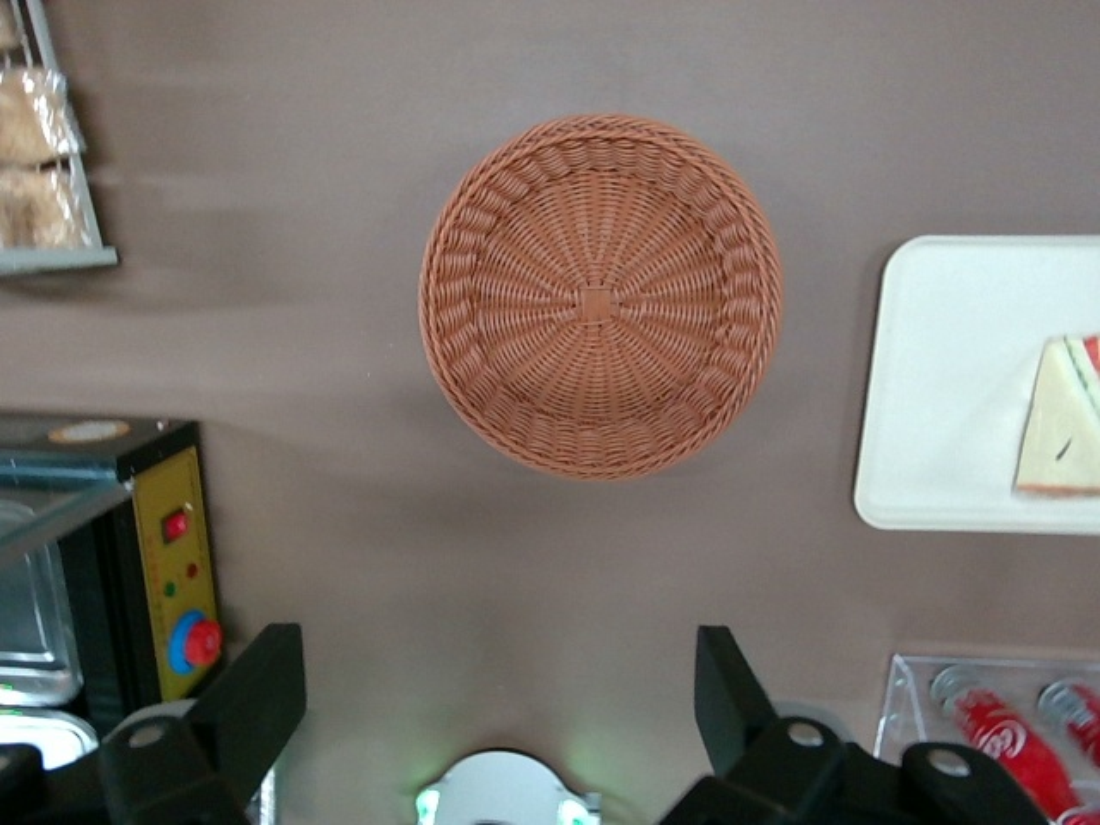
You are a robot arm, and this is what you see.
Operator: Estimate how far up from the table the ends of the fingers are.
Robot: Roughly 459 mm
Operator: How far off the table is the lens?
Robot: Roughly 602 mm
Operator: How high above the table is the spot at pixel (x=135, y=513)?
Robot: Roughly 114 mm
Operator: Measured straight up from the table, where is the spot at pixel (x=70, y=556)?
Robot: Roughly 135 mm
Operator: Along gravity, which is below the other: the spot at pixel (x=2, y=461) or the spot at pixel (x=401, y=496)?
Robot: The spot at pixel (x=401, y=496)
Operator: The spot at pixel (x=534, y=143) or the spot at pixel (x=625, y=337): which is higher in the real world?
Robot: The spot at pixel (x=534, y=143)
